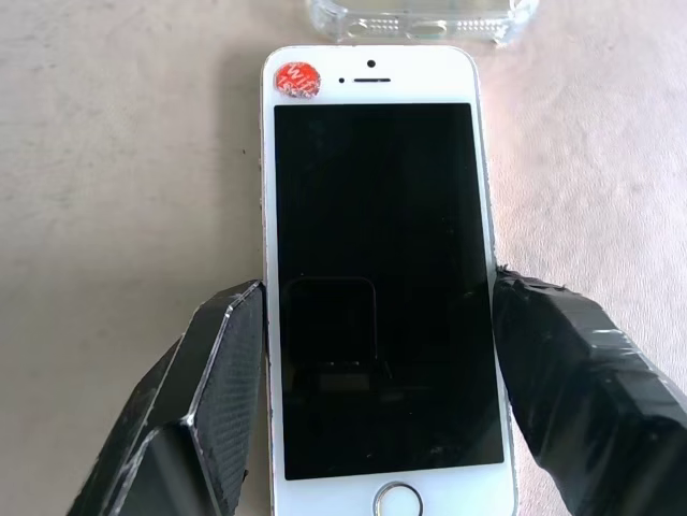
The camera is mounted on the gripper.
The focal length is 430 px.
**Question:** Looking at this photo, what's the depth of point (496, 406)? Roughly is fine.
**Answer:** Around 0.09m.

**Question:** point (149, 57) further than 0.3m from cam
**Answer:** No

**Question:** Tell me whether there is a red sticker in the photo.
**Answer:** Yes, there is a round red sticker in the photo.

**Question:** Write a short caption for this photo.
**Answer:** A white smartphone with a dark screen sits between two black gripper fingers on a pale surface.

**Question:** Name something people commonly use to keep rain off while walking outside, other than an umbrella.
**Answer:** People commonly wear a raincoat to keep rain off while walking outside.

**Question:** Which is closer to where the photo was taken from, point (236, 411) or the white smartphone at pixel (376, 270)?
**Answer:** Closer: point (236, 411)

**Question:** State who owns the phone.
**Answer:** I can't tell who owns the phone from the photo.

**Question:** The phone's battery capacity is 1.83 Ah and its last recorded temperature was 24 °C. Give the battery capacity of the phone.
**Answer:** The phone's battery capacity is 1.83 Ah.

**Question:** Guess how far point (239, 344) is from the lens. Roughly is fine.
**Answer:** It's roughly 0.08m from the lens.

